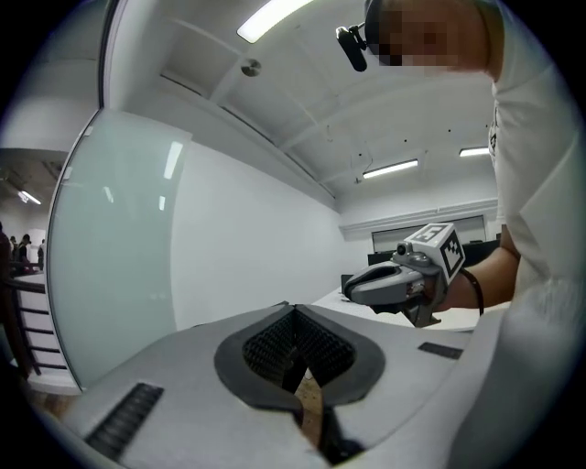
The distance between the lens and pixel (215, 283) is 1.4 m.
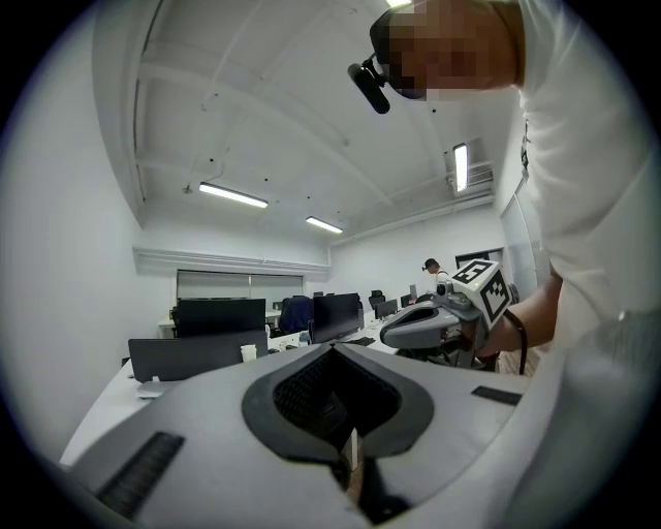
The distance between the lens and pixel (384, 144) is 2.4 m.
